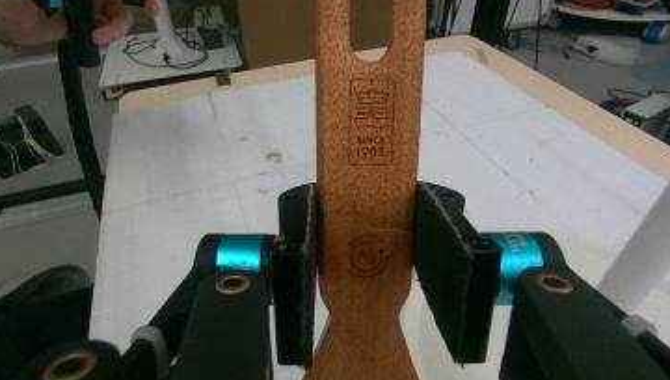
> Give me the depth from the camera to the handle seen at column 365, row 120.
9.3 centimetres.
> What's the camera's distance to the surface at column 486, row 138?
44.4 centimetres.
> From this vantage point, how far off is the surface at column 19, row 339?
37.3 centimetres.
